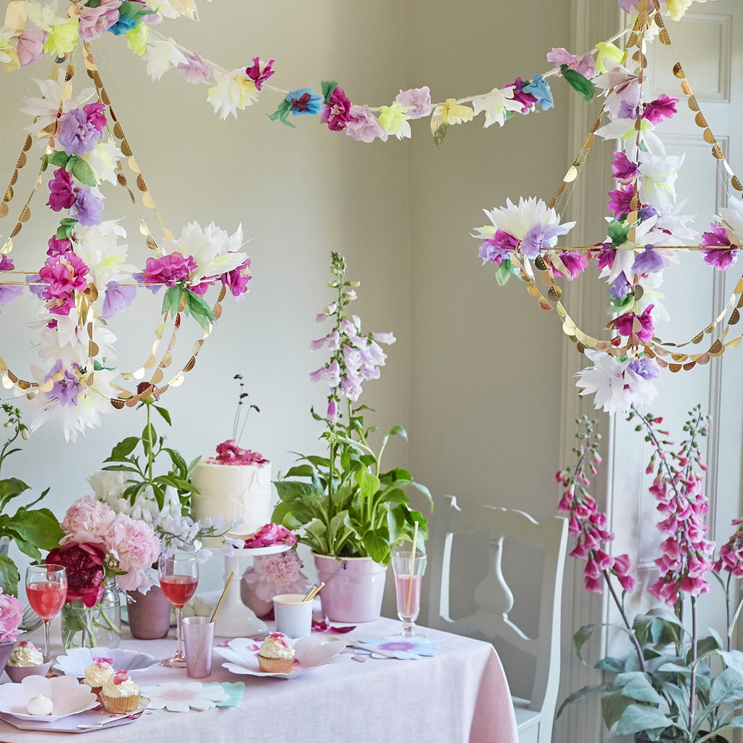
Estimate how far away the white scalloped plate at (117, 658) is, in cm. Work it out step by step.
Opposite edges: (53, 664), (159, 661)
Actual size ≈ 19.7 cm
Size in pixels = sqrt((159 - 53)^2 + (664 - 661)^2) = 106 px
Focal length ≈ 940 px
Depth = focal length * actual size / size in pixels = 940 * 19.7 / 106 = 174.7 cm
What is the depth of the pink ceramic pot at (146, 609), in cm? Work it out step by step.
Opposite edges: (152, 586), (152, 639)
Actual size ≈ 11.3 cm
Size in pixels = 639 - 586 = 53 px
Depth = focal length * actual size / size in pixels = 940 * 11.3 / 53 = 200.4 cm
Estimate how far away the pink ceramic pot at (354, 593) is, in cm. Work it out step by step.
Opposite edges: (315, 567), (386, 567)
Actual size ≈ 15.8 cm
Size in pixels = 386 - 315 = 71 px
Depth = focal length * actual size / size in pixels = 940 * 15.8 / 71 = 209.2 cm
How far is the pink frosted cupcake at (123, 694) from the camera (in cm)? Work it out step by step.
Opposite edges: (120, 671), (120, 713)
Actual size ≈ 6.9 cm
Size in pixels = 713 - 671 = 42 px
Depth = focal length * actual size / size in pixels = 940 * 6.9 / 42 = 154.4 cm
